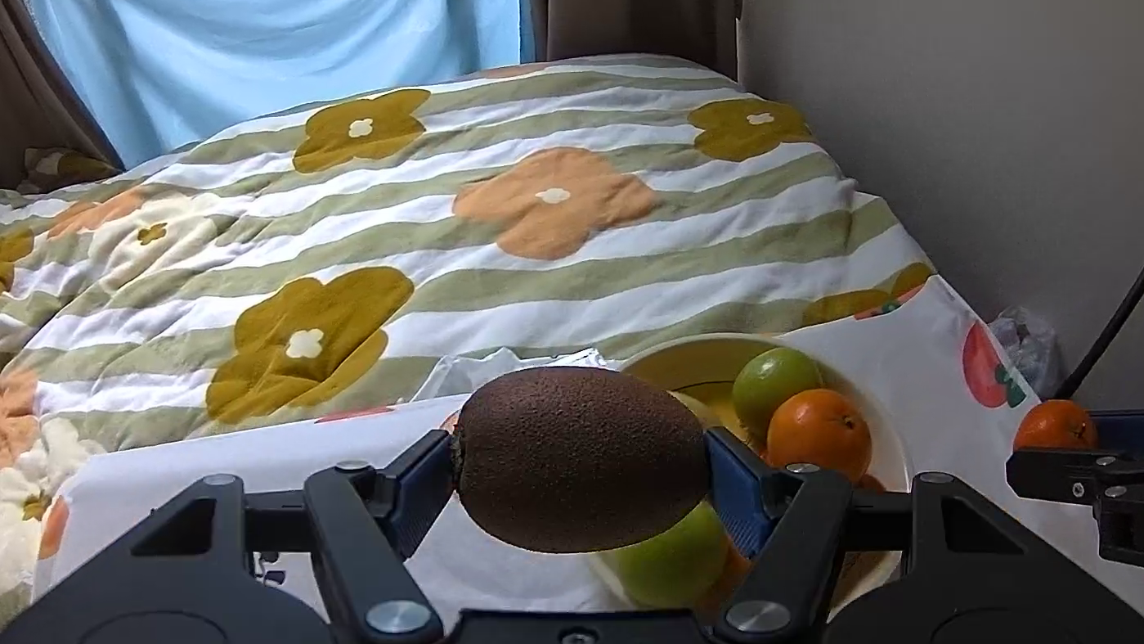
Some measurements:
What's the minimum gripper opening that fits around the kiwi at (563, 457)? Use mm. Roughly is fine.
58 mm

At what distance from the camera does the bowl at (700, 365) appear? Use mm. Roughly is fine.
383 mm

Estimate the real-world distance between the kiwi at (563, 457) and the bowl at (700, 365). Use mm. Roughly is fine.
267 mm

